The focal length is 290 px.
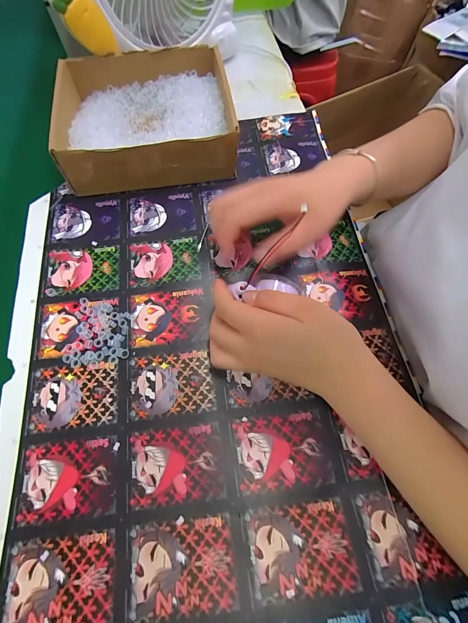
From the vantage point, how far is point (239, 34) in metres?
0.47

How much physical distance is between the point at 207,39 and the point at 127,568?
2.073 ft

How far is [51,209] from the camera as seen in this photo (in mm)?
331

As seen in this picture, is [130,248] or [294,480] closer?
[294,480]

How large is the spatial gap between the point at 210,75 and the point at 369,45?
112.1cm

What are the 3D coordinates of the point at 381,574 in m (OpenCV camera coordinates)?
(0.107, 0.193, 0.257)

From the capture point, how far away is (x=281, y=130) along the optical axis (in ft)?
1.30

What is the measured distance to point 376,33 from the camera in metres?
1.03

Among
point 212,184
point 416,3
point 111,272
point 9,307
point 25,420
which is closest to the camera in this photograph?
point 25,420

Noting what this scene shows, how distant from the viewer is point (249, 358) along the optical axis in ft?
0.79

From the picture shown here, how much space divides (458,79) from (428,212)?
0.21 metres

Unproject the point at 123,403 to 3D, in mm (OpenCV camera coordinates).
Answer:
(-106, 84, 280)

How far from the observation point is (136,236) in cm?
33.4

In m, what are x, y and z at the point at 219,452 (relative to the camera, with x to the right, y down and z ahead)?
(-0.015, 0.120, 0.275)

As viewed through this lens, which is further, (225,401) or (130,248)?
(130,248)

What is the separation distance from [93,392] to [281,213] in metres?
0.24

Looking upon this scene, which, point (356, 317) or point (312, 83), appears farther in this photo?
point (312, 83)

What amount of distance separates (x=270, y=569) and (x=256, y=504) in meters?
0.04

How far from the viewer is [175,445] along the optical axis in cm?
27.4

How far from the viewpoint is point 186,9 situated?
1.170ft

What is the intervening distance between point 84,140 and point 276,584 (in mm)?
477

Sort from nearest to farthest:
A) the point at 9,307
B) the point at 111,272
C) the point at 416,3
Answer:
1. the point at 111,272
2. the point at 9,307
3. the point at 416,3

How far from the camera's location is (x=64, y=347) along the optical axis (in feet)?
0.95
